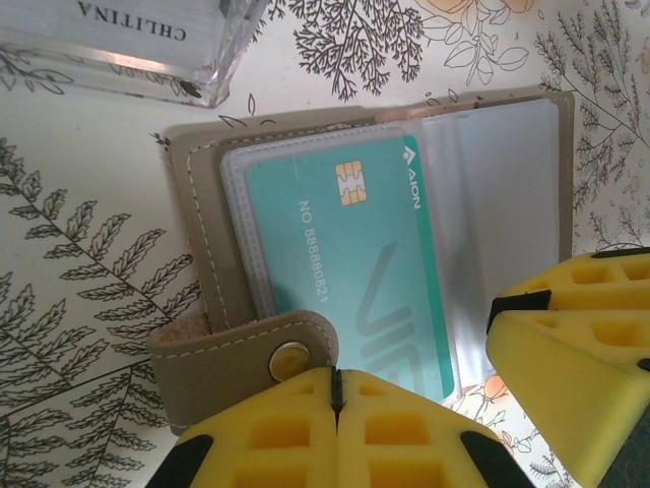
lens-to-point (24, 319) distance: 78 millimeters
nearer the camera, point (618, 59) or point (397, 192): point (397, 192)
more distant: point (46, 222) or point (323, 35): point (323, 35)
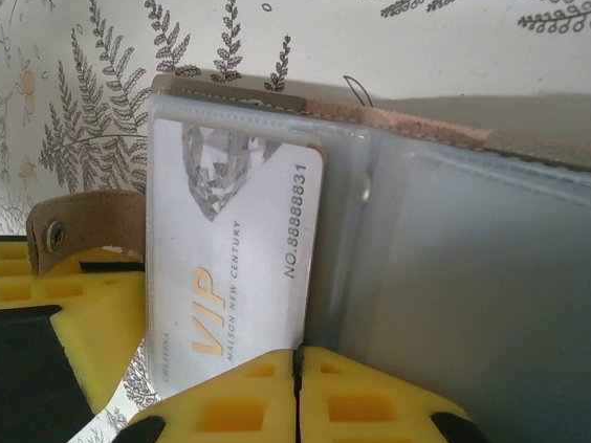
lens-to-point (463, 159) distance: 74 millimeters
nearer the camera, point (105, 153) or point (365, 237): point (365, 237)
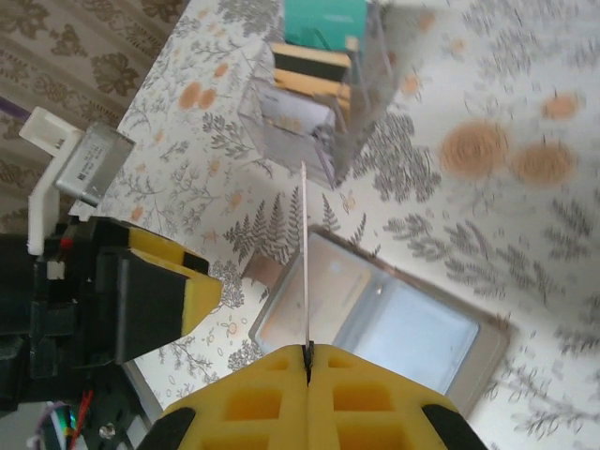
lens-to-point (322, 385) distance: 70 millimeters
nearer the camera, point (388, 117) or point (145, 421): point (388, 117)
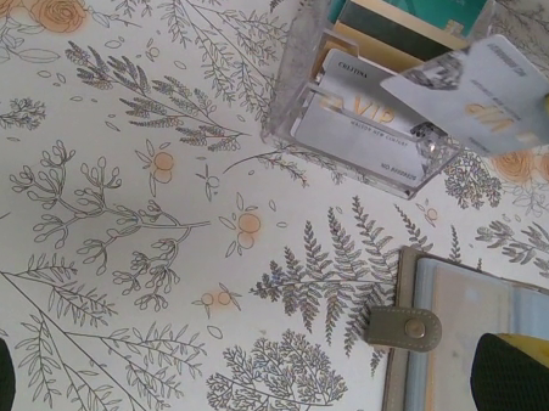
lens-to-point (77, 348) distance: 215 millimeters
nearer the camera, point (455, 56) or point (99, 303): point (455, 56)
